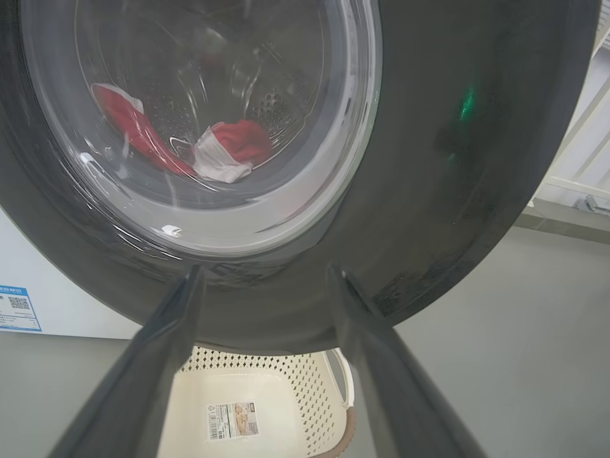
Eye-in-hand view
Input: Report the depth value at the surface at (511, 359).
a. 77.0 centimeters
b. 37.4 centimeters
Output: a. 77.0 centimeters
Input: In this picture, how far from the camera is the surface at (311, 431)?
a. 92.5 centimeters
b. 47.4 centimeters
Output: b. 47.4 centimeters
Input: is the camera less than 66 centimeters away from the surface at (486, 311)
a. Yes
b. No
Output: b. No
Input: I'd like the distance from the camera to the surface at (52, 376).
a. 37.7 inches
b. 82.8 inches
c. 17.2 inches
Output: c. 17.2 inches
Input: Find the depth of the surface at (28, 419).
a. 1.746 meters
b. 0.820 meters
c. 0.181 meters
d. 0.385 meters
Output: d. 0.385 meters
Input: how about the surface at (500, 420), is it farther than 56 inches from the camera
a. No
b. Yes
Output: a. No
